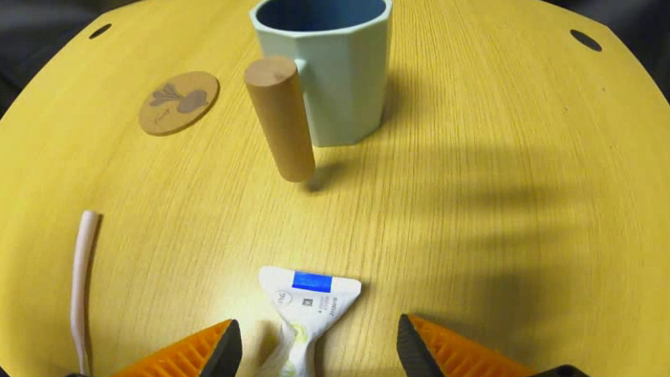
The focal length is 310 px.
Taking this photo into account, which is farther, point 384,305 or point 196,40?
point 196,40

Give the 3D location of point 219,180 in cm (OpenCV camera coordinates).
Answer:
(-7.9, -0.7, 20.0)

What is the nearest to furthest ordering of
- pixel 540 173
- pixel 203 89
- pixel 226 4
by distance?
pixel 540 173 < pixel 203 89 < pixel 226 4

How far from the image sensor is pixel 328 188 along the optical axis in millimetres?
192

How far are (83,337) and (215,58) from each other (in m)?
0.312

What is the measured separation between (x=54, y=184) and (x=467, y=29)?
1.584 ft

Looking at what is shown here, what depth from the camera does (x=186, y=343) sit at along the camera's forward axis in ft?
0.349

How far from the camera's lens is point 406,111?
0.220 m

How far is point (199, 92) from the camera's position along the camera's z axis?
244 millimetres

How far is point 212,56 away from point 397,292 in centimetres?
29.9

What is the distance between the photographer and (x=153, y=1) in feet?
1.372

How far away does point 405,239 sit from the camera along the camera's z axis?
0.566ft

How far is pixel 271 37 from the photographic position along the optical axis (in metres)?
0.134

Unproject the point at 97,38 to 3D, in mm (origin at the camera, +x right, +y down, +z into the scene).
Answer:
(-431, -322, 372)

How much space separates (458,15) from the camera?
0.300m

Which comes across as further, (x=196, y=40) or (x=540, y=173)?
(x=196, y=40)

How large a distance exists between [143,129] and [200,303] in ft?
0.590

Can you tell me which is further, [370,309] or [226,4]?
[226,4]

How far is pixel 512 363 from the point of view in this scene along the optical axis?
0.087 metres

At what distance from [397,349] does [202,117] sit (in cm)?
23.7

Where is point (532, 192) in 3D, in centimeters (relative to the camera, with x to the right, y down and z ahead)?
(13.8, 0.2, 18.2)

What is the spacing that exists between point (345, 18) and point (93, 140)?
0.876 ft

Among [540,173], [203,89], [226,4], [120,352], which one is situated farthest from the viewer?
[226,4]
